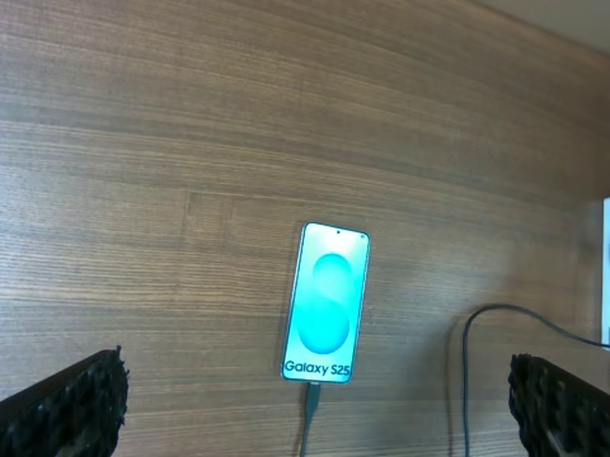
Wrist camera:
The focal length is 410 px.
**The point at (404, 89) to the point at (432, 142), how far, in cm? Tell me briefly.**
Somewhere around 6.7 cm.

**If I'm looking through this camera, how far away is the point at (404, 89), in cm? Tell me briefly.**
It's roughly 45.1 cm from the lens.

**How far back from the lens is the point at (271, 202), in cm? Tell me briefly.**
I'd say 39.0 cm.

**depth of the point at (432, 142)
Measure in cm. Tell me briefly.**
45.6 cm.

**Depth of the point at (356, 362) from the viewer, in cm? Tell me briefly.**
Depth: 40.2 cm.

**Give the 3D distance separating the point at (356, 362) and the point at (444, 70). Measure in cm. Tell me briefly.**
Somewhere around 34.2 cm.

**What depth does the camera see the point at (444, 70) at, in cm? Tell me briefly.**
47.1 cm, roughly.

